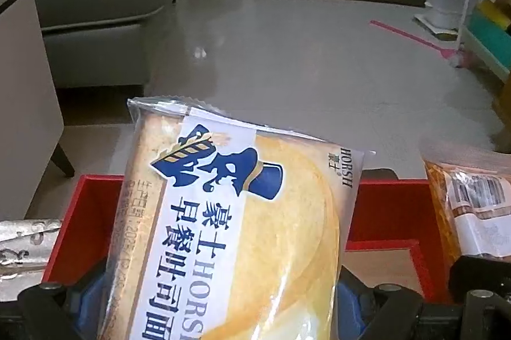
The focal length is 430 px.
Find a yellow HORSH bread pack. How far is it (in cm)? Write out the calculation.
Location: (233, 254)
Opposite edges: (112, 238), (338, 269)
Span in the image = √((338 − 112)² + (269 − 238)²) = 228 px
Real span ≈ 7.1 cm
Depth = focal length × real span ÷ span in the image = 430 × 7.1 ÷ 228 = 13.4 cm
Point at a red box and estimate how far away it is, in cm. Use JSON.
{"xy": [381, 220], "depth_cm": 31.5}
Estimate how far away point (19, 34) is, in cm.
54.3
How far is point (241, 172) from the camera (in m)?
0.141
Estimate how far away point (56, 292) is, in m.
0.098
